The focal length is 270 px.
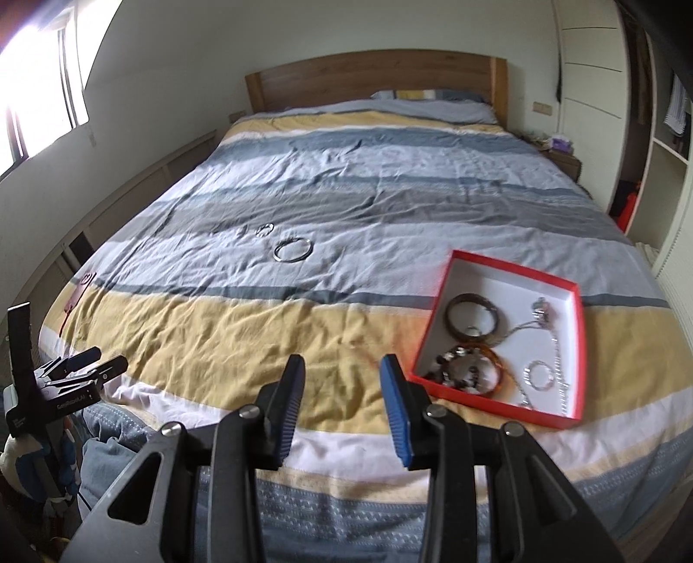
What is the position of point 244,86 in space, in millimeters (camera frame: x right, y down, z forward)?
(-773, -1615, 1522)

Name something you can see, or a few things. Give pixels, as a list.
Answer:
- dark bangle [473, 313]
- red box [572, 298]
- large silver bangle [293, 250]
- smaller silver ring [264, 229]

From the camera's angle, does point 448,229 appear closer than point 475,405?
No

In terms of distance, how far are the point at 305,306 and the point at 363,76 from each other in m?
1.777

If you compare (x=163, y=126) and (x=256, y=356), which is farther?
(x=163, y=126)

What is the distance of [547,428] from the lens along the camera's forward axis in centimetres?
19.5

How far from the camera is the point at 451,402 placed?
9.72 inches

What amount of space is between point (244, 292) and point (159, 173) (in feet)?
5.609

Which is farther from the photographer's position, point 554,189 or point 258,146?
point 258,146

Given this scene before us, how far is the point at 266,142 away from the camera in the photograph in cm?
120.0

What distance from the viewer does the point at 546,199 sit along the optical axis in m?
0.522

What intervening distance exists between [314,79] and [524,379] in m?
2.012

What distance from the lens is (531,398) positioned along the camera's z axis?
9.09 inches

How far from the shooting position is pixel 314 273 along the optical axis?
16.49 inches

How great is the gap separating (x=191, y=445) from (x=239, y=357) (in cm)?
26.3

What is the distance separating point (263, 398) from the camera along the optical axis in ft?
0.286

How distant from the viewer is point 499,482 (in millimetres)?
52

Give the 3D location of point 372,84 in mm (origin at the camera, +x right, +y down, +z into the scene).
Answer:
(201, -1391, 1382)
